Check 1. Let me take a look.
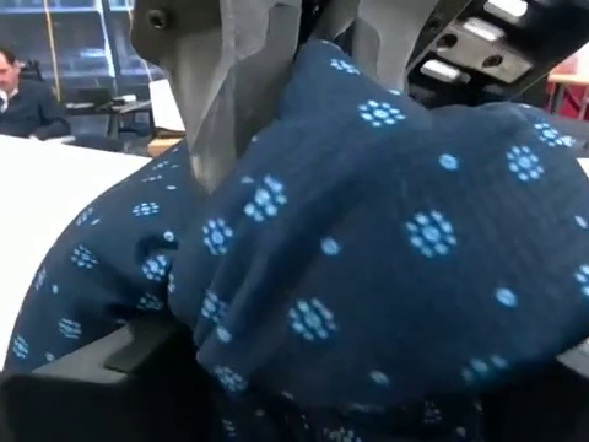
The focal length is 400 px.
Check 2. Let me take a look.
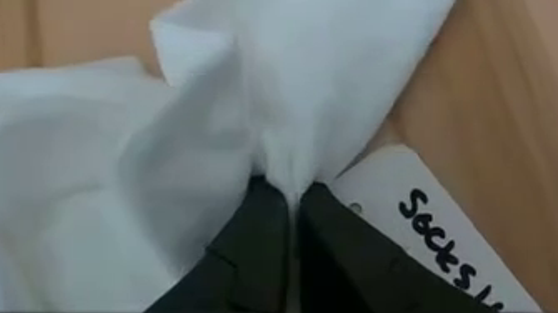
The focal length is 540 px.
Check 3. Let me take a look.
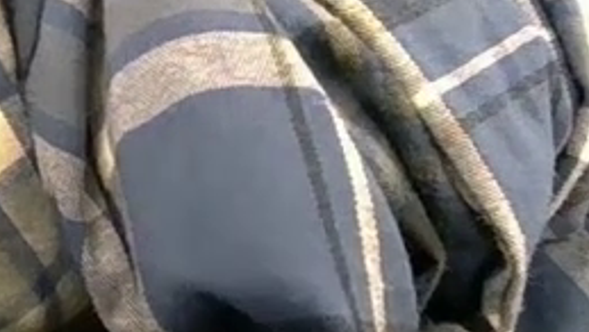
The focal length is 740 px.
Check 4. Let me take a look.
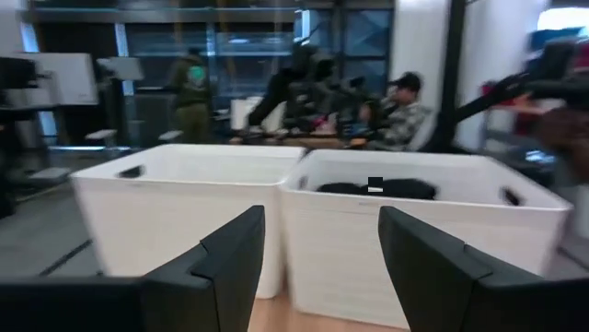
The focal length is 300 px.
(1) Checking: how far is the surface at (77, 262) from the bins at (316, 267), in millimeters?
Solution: about 2375 millimetres
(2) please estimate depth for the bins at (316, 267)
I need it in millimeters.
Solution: about 451 millimetres
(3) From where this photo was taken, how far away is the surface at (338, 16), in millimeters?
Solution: about 4181 millimetres
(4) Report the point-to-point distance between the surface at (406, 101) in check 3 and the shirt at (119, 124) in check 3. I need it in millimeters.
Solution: about 34 millimetres
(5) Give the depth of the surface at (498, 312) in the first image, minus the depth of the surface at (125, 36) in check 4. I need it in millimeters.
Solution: -4305 millimetres
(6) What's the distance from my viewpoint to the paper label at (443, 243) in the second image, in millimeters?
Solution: about 103 millimetres
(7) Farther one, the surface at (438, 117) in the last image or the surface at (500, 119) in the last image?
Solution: the surface at (500, 119) in the last image
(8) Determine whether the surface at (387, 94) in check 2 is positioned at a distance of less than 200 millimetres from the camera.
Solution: yes
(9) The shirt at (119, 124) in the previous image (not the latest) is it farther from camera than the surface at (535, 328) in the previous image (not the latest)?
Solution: no
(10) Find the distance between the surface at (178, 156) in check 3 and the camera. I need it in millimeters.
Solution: about 74 millimetres
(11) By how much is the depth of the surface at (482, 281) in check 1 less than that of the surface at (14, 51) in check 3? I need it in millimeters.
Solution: 23 millimetres
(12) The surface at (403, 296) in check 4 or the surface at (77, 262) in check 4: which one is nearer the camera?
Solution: the surface at (403, 296) in check 4
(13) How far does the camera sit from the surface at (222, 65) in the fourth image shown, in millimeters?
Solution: about 4391 millimetres
